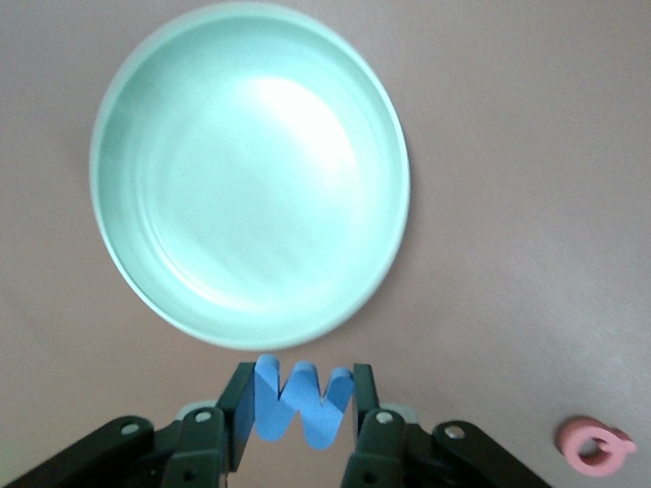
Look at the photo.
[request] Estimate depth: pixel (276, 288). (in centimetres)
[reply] 25.6 cm
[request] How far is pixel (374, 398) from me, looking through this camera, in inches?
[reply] 5.2 in
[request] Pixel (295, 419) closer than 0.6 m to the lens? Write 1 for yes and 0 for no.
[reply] 1
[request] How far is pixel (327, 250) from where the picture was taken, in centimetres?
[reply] 24.6 cm
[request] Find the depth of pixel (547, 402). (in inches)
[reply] 9.6 in
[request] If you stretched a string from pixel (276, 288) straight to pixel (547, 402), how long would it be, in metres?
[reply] 0.184 m
